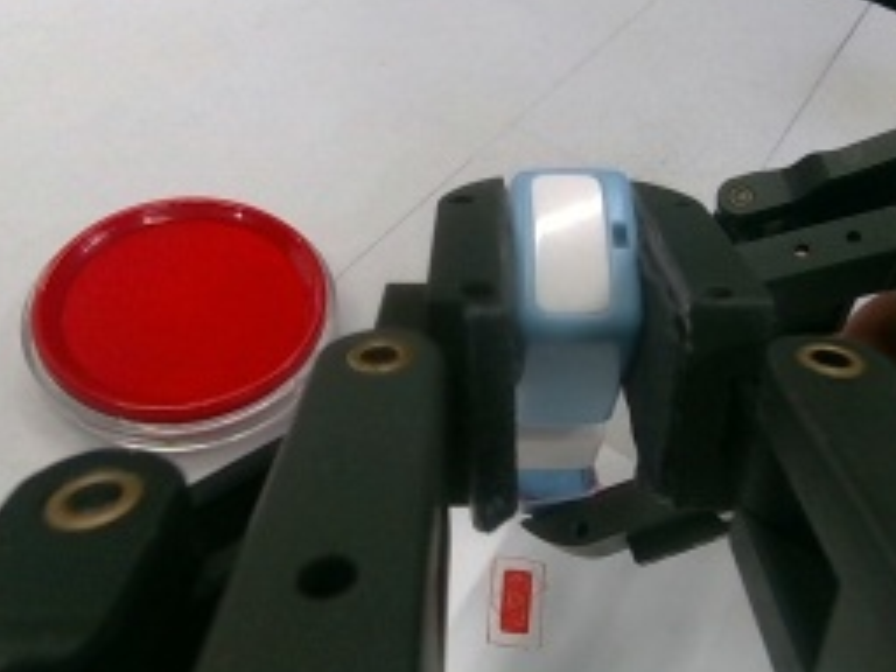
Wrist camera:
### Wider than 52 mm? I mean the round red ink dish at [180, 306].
Yes.

